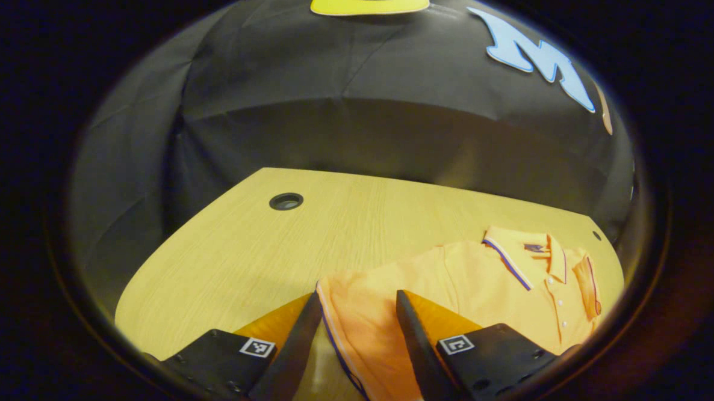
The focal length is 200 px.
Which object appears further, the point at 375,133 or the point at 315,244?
the point at 375,133

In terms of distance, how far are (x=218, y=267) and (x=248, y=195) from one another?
7.72 inches

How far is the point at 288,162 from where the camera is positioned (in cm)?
42.4

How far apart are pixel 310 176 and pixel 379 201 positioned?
6.91 inches

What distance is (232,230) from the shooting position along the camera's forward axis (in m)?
0.243

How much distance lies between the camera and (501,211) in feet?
1.081

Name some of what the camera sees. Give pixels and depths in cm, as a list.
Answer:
- wooden table (243, 254): 20.6 cm
- orange polo shirt (483, 278): 16.9 cm

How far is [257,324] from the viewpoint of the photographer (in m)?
0.077

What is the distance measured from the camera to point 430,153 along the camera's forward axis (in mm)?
349

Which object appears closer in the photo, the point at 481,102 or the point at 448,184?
the point at 481,102

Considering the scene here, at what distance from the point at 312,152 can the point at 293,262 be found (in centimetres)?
28.0

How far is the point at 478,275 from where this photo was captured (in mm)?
174

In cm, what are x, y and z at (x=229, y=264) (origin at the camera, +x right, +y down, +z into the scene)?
(-15.8, 8.7, 18.6)

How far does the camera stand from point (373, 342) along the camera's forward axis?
0.107m

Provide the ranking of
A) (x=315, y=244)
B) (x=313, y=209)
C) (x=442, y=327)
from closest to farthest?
(x=442, y=327) → (x=315, y=244) → (x=313, y=209)

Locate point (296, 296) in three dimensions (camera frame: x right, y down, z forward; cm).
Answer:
(-6.1, 10.9, 16.4)

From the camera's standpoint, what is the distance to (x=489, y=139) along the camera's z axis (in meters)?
0.300

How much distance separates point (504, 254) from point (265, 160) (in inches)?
20.76
